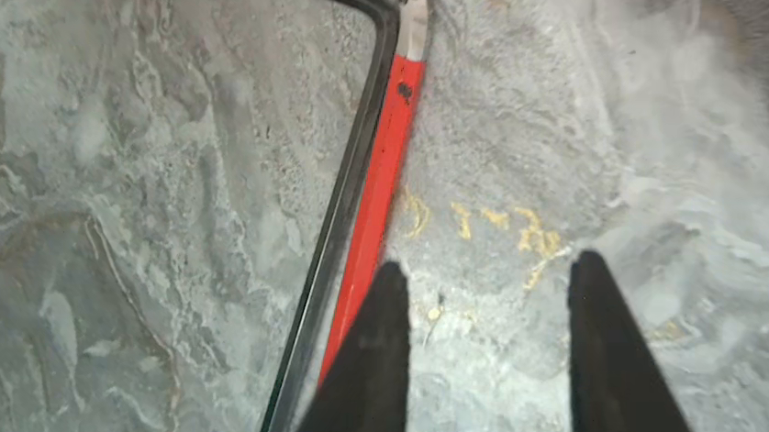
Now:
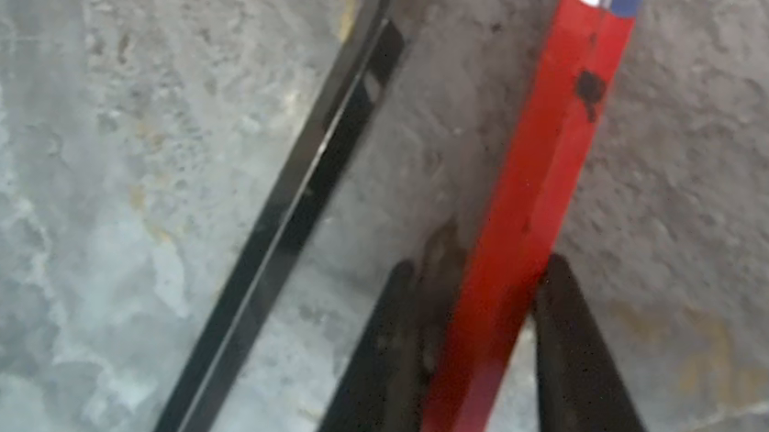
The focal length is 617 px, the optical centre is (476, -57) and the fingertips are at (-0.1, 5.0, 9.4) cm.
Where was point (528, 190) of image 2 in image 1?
[387, 147]
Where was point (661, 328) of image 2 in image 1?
[506, 218]
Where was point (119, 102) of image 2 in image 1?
[268, 156]
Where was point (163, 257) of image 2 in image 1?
[290, 227]
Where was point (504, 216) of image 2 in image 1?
[381, 162]
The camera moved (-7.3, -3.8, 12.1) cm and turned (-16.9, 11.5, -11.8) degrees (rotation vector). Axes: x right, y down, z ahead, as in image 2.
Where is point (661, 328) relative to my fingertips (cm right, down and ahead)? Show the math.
Same point in image 1: (506, 218)
Lens distortion: small
Corrected for the turn = (506, 218) rotated by (16.9, -11.5, 11.8) degrees = (348, 12)
Disparity in y = 12 - 328 = -316 px
Pixels from centre = 12 - (-57) = 69 px
Depth = (focal length * move down - pixels from centre * move ahead) / disparity = (617 * (-3.8) - 69 * 12.1) / (-316) = (-2344.6 - 834.9) / (-316) = -3179.5 / (-316) = 10.1 cm
Right of the camera ≈ 3.1 cm
Down from the camera ≈ 5.9 cm
From the fingertips = (right, down, depth) - fingertips = (3.1, 5.9, 10.1) - (-0.1, 5.0, 9.4) = (3.2, 0.9, 0.7) cm
Would the fingertips close on that exact spot? maybe
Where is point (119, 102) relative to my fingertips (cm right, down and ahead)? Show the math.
Same point in image 1: (268, 156)
Lens distortion: small, but non-square pixels can throw off triangulation
Estimated depth ≈ 9.7 cm
Right of the camera ≈ -5.6 cm
Down from the camera ≈ 2.3 cm
From the fingertips = (right, down, depth) - fingertips = (-5.6, 2.3, 9.7) - (-0.1, 5.0, 9.4) = (-5.5, -2.7, 0.3) cm
Would the fingertips close on that exact spot? no
